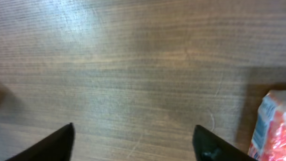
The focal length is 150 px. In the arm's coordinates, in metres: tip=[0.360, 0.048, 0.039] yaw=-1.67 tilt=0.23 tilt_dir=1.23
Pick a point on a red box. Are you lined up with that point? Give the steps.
Red box: at (269, 129)
Spot straight below the gripper: (146, 94)
Error right in the image ≈ 0.089 m
Error up in the image ≈ -0.004 m
Image right, in the arm's axes = (cos(yaw), sin(yaw)) = (cos(-1.67), sin(-1.67)) = (-0.099, -0.995)
Image up, in the arm's axes = (-sin(yaw), cos(yaw)) = (0.995, -0.099)
Move = error right × image right + error up × image up = 0.089 × (-0.099, -0.995) + (-0.004) × (0.995, -0.099) = (-0.013, -0.088) m
New position = tip + move = (0.360, 0.048) + (-0.013, -0.088) = (0.347, -0.040) m
Length of the move = √((-0.013)² + (-0.088)²) = 0.089 m
Lined up (within 0.02 m)? 0.089 ≥ 0.02, so no
